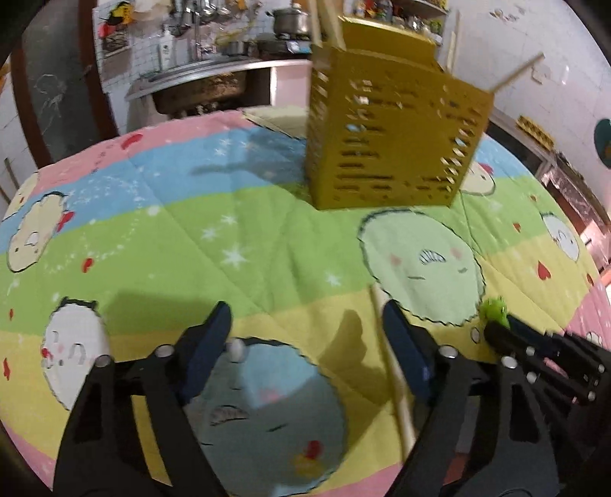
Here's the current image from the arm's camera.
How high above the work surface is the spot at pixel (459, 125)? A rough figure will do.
The spot at pixel (459, 125) is 85mm above the work surface.
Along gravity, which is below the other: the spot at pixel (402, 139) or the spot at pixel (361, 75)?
Of the spot at pixel (402, 139) and the spot at pixel (361, 75), the spot at pixel (402, 139) is lower.
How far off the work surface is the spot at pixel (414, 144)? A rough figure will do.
The spot at pixel (414, 144) is 60mm above the work surface.
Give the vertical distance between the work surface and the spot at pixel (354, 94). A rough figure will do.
Relative to the work surface, the height of the spot at pixel (354, 94) is 93mm.
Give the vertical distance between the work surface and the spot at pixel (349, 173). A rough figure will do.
Relative to the work surface, the height of the spot at pixel (349, 173) is 31mm.
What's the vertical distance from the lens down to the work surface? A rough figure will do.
The lens's height over the work surface is 134mm.
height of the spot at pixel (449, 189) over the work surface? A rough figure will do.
Relative to the work surface, the height of the spot at pixel (449, 189) is 16mm.
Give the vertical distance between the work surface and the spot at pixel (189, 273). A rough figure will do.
The spot at pixel (189, 273) is 0mm above the work surface.
